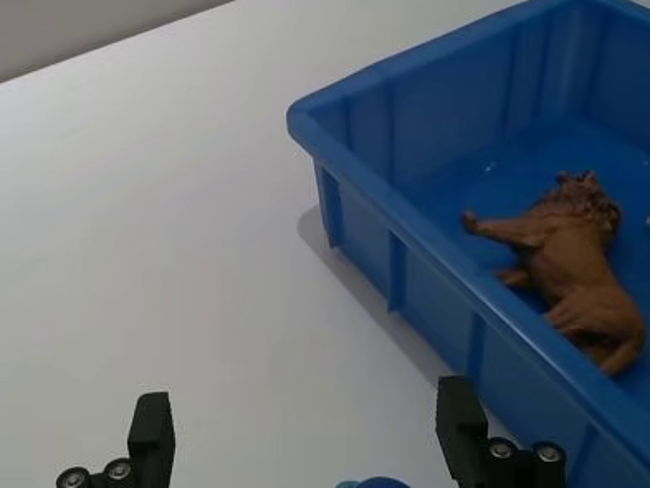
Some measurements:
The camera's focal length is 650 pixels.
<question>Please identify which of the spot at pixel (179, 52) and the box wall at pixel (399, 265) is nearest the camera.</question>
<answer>That's the box wall at pixel (399, 265).</answer>
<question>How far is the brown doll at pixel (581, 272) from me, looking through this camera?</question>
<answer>Estimated at 25.3 cm.</answer>
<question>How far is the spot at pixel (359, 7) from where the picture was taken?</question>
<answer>About 46.9 cm from the camera.</answer>
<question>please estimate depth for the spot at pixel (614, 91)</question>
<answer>About 33.1 cm from the camera.</answer>
